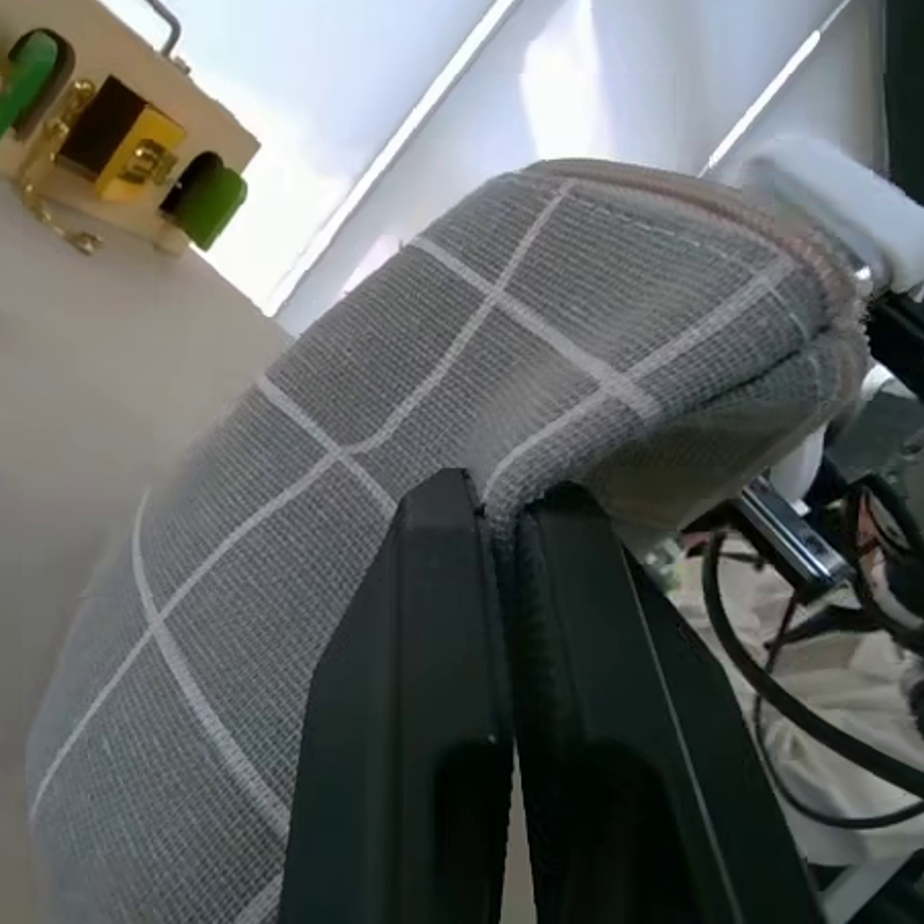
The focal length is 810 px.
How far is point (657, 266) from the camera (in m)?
0.102
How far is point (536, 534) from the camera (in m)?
0.079
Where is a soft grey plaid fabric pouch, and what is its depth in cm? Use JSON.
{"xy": [634, 332], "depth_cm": 9.8}
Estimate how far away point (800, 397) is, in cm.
9.9
